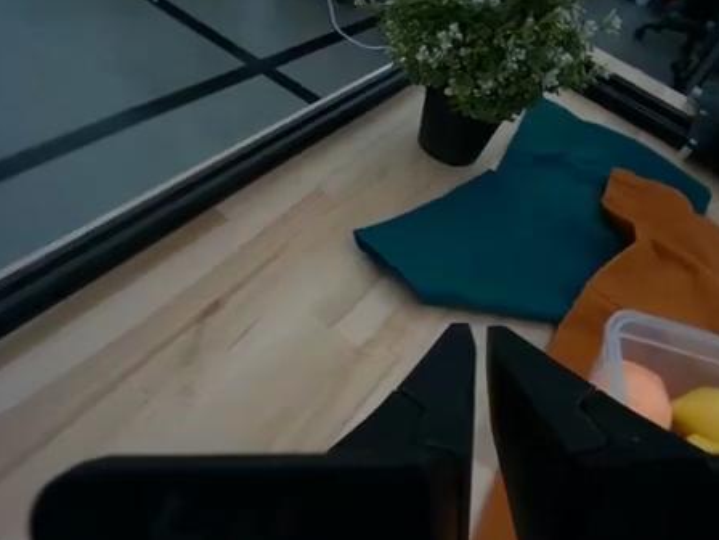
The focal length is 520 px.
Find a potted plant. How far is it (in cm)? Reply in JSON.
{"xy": [488, 32], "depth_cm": 38.0}
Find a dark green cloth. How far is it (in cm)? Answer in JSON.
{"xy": [496, 251], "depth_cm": 43.4}
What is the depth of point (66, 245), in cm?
32.1
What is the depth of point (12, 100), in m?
1.625
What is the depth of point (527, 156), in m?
0.550
